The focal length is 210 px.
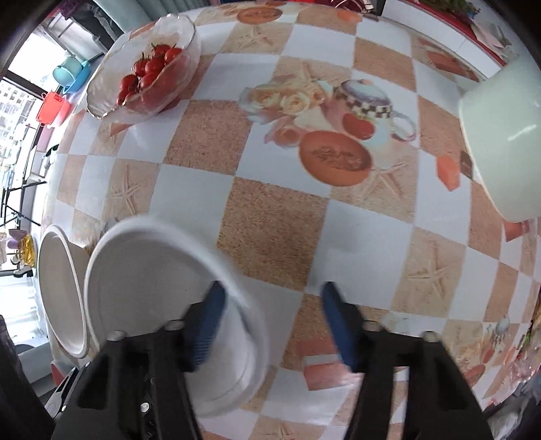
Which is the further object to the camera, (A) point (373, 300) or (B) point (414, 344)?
(A) point (373, 300)

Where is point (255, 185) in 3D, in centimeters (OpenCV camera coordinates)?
(-1.2, -3.3, 14.7)

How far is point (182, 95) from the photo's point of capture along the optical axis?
0.156 m

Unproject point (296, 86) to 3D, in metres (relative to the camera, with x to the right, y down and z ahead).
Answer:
(0.020, -0.124, 0.146)

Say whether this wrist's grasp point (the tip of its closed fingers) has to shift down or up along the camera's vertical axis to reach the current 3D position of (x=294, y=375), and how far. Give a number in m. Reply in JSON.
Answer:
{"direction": "down", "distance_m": 0.081}

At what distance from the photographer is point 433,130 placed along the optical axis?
0.436 feet

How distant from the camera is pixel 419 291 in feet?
0.434

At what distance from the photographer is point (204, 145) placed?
15.2 cm

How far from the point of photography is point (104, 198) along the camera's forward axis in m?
0.162

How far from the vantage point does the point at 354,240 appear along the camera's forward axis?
13.9 centimetres

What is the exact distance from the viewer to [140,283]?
0.138 metres

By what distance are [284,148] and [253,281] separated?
99mm

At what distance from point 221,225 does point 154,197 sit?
6.8 centimetres

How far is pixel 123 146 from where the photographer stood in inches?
6.34

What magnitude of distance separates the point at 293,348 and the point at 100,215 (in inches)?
8.72

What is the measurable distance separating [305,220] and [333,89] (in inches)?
4.59

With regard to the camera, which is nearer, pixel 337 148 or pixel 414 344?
pixel 414 344

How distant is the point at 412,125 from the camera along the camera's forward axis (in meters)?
0.136

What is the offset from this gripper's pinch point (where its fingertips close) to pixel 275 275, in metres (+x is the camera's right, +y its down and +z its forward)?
(0.001, -0.006, 0.015)

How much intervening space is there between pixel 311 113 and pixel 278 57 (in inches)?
3.06

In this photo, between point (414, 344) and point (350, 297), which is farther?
point (350, 297)

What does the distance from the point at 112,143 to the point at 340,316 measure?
0.846ft

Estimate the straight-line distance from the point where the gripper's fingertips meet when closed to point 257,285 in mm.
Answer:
20

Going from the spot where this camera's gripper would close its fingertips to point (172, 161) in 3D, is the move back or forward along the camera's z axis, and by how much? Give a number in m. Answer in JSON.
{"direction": "forward", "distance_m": 0.025}

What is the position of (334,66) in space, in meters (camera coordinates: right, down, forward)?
(0.057, -0.154, 0.143)
